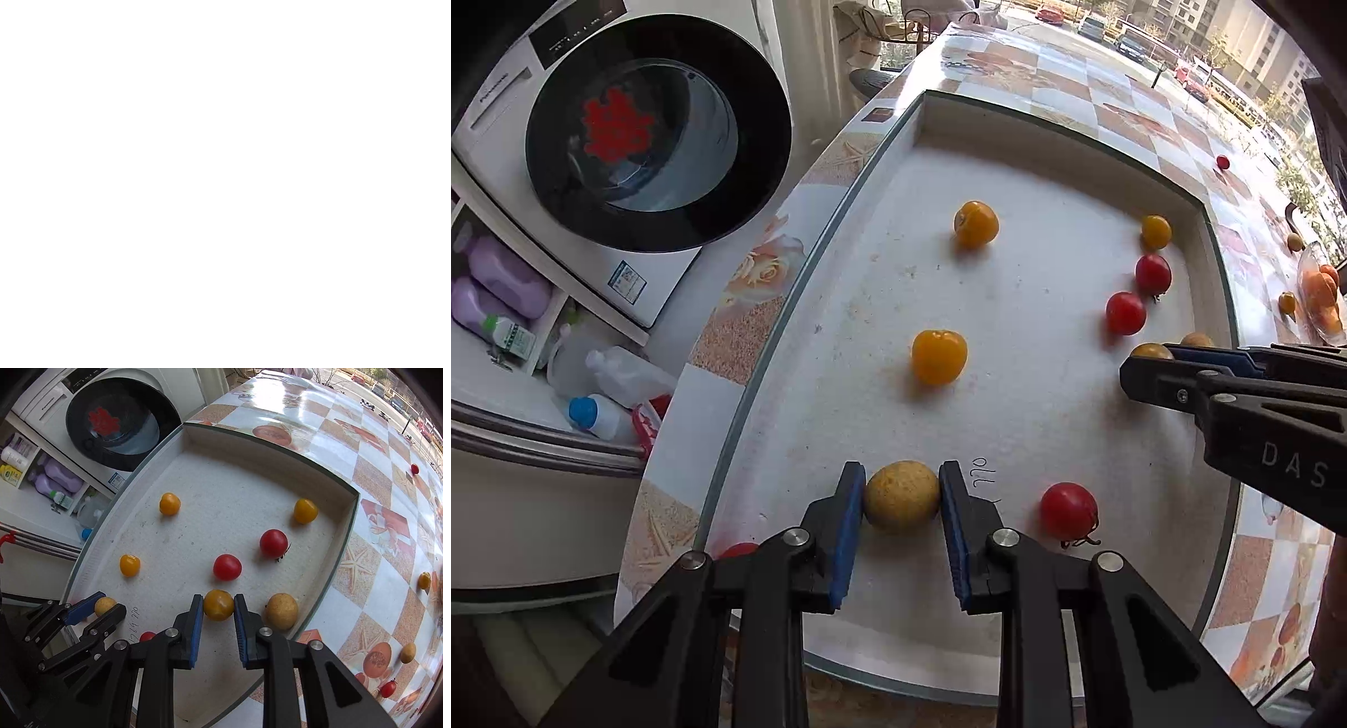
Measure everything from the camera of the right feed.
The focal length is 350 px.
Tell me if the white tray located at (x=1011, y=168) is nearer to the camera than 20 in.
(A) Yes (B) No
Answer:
A
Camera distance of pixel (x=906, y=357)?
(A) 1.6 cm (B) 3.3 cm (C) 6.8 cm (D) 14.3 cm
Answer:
D
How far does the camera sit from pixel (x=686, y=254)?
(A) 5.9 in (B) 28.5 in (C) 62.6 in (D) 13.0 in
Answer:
B
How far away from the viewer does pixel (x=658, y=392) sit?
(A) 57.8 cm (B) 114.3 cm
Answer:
A
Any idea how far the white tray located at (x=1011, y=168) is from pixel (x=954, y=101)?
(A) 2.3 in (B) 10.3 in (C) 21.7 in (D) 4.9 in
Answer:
A
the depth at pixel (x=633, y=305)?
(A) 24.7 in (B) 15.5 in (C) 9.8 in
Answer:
A
